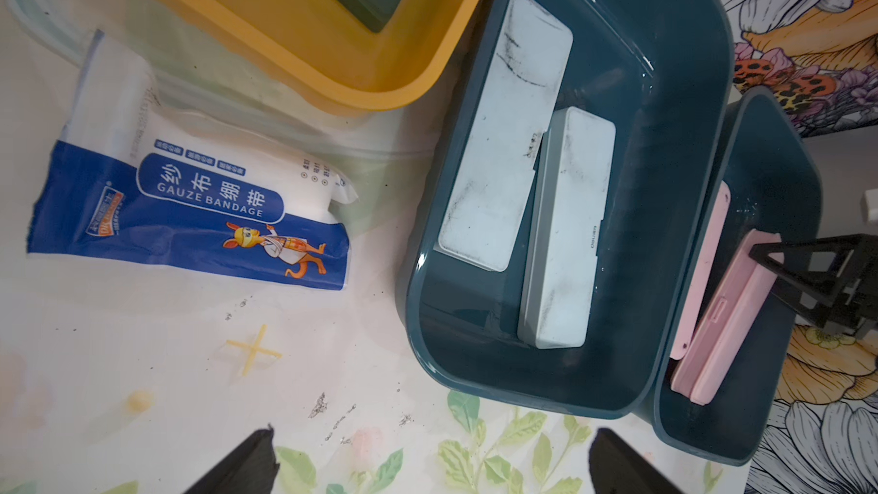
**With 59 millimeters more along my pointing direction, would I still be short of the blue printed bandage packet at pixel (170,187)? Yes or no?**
yes

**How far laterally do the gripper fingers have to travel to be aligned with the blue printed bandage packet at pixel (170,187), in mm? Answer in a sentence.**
Lining my fingers up with the blue printed bandage packet at pixel (170,187) takes a sideways move of 129 millimeters to the left.

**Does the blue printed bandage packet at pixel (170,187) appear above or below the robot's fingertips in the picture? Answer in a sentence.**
In the picture, the blue printed bandage packet at pixel (170,187) is above the robot's fingertips.

